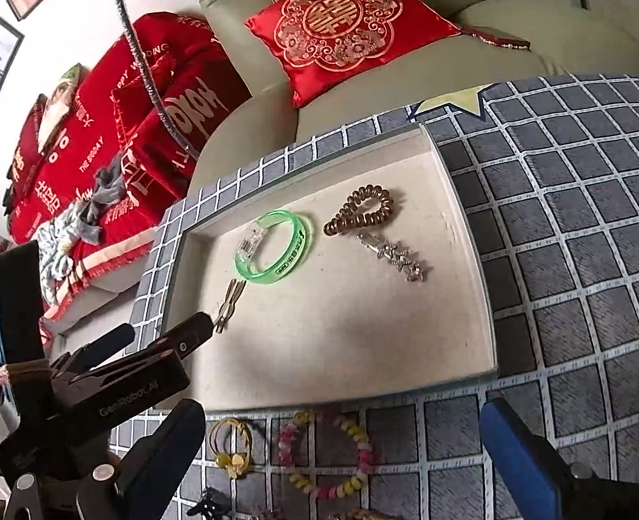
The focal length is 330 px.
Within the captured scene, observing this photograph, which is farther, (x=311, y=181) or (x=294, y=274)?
(x=311, y=181)

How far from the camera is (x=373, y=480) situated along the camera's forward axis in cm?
16.7

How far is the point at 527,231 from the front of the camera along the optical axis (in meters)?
0.20

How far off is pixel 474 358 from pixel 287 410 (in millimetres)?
131

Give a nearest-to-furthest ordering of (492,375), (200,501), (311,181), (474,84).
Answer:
(492,375), (200,501), (311,181), (474,84)

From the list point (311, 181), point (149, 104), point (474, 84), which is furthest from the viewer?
point (149, 104)

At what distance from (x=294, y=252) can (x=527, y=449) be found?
238 millimetres

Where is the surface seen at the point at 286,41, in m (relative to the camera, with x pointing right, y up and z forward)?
(-0.088, 0.542, 0.672)

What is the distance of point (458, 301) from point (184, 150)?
0.83 m

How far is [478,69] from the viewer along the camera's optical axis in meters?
0.43

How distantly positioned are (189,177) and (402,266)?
0.79 meters

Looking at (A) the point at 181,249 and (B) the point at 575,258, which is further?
(A) the point at 181,249

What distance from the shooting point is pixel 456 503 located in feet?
0.44

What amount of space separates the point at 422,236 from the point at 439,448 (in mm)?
150

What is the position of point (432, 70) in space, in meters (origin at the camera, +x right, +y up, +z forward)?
(0.194, 0.351, 0.496)

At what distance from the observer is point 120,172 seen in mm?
1070

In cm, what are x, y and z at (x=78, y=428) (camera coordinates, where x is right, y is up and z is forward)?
(-11.3, -7.0, 10.4)

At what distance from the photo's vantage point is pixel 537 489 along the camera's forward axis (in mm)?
53

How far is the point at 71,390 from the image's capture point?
119 millimetres

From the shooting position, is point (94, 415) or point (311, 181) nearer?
point (94, 415)

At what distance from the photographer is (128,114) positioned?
2.758 ft

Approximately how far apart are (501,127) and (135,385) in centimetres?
33.7

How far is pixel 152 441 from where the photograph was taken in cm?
7.4
